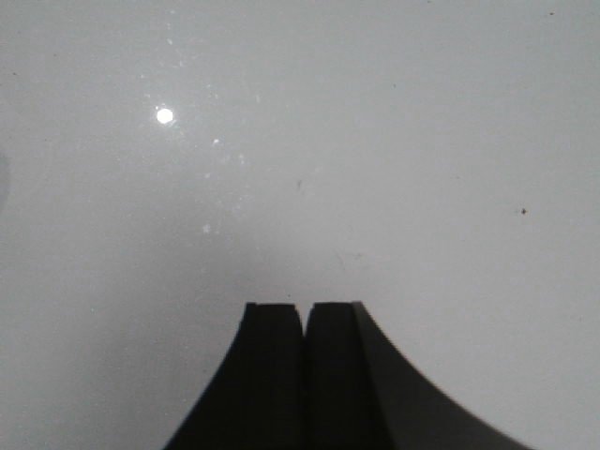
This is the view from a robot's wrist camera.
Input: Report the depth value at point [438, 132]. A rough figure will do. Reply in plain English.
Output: It's roughly 329 mm from the lens.
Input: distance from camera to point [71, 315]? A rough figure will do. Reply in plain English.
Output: Around 276 mm.
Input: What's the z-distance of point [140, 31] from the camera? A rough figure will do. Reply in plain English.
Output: I'd estimate 346 mm.
